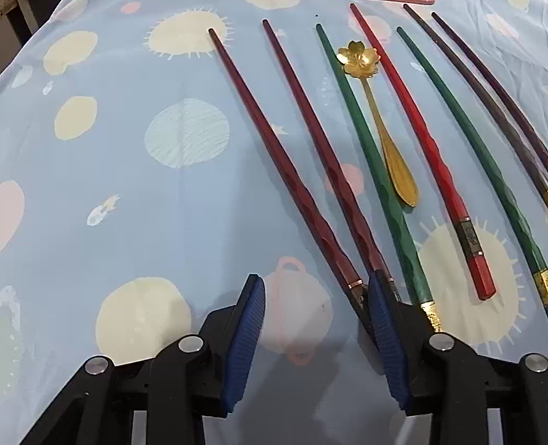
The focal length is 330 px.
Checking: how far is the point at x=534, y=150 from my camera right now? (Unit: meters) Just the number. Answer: 0.163
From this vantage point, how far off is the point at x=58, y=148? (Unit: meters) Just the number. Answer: 0.167
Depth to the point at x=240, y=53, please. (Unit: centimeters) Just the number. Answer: 19.9
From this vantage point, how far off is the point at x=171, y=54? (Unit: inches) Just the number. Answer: 7.9
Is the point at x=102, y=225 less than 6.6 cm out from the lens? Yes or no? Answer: no
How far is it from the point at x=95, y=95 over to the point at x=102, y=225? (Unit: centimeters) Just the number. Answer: 9.9
